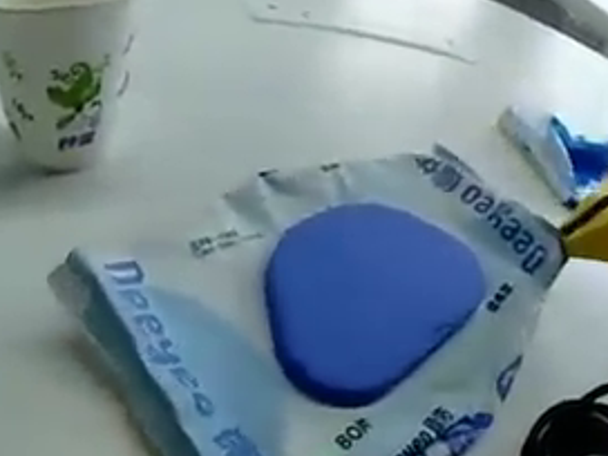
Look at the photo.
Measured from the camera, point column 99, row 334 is 0.126 m away.
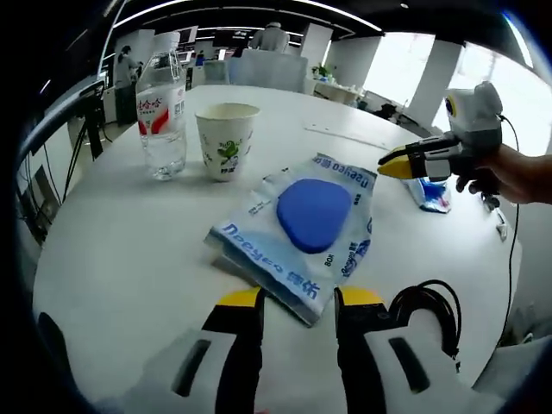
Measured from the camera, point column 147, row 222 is 0.141 m away.
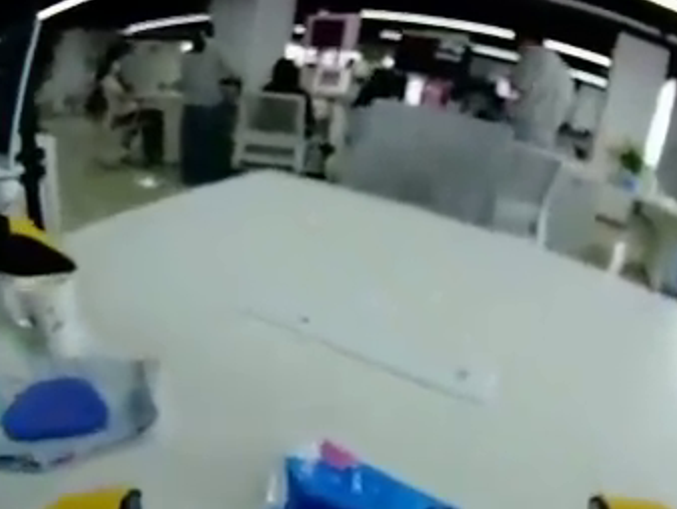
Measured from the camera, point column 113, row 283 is 0.540 m away.
